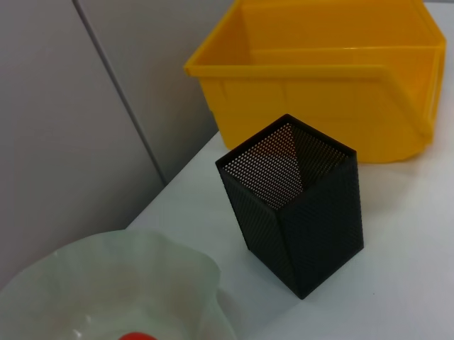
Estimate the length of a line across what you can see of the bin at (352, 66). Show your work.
Actual span: about 23.6 cm
Opposite edges: (199, 81), (441, 81)
Apparent span = 441 - 199 = 242 px
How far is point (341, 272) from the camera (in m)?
0.347
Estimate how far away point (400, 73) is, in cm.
46.2
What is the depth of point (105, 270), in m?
0.365
